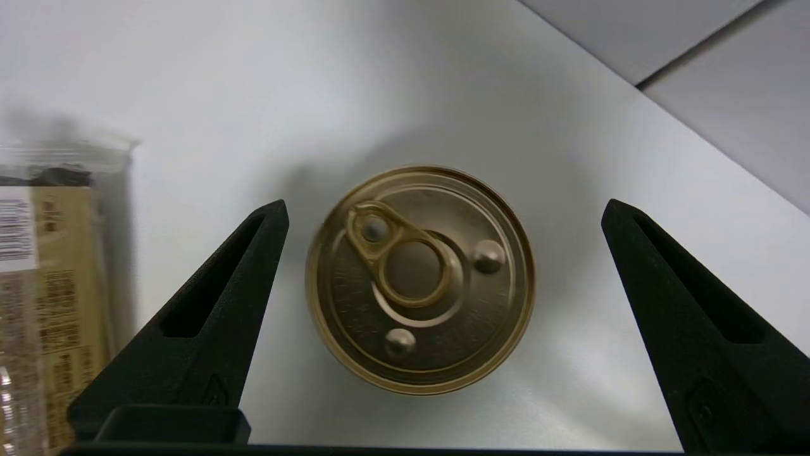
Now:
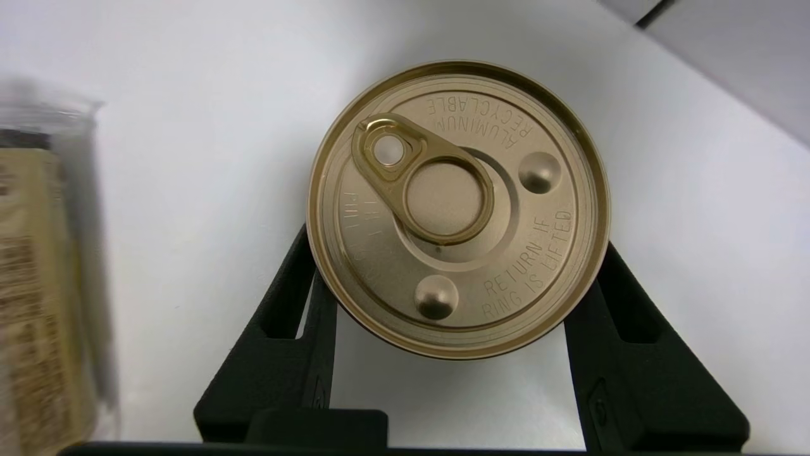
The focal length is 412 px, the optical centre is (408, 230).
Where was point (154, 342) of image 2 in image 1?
hidden
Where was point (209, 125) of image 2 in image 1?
[240, 165]
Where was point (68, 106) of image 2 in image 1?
[107, 144]
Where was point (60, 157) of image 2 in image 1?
[101, 193]
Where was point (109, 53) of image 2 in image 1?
[148, 96]
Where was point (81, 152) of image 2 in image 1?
[119, 187]
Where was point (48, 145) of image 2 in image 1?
[90, 182]
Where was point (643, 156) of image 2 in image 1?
[643, 204]
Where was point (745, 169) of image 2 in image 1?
[735, 219]
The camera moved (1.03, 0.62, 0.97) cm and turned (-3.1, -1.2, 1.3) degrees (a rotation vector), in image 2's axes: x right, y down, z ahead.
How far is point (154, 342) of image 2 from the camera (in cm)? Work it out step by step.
Match in image 1: hidden, so can't triangulate
Depth by eye ≈ 15.1 cm
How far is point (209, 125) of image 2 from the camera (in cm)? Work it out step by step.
Match in image 1: (240, 165)
Lens distortion: small
With the camera's turn undone = (240, 165) rotated by (3.1, 1.2, -1.3) degrees = (247, 146)
Disparity in x = 247 - 209 = 38 px
Pixels from centre = 247 - 408 = -161 px
Depth = (focal length * move right - pixels from centre * move ahead) / disparity = (412 * 1.03 - (-161) * 0.97) / 38 = (424.36 - (-156.17)) / 38 = 580.53 / 38 = 15.3 cm
